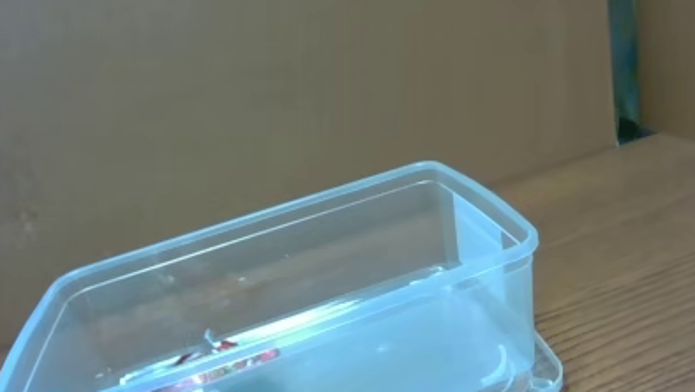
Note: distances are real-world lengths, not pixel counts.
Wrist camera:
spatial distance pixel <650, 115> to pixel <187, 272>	591 mm
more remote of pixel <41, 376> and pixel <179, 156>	pixel <179, 156>
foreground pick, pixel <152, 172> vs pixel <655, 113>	pixel <152, 172>
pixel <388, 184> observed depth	476 mm
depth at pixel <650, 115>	710 mm
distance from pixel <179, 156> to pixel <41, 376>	277 mm
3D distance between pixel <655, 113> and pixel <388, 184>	428 mm
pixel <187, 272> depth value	465 mm
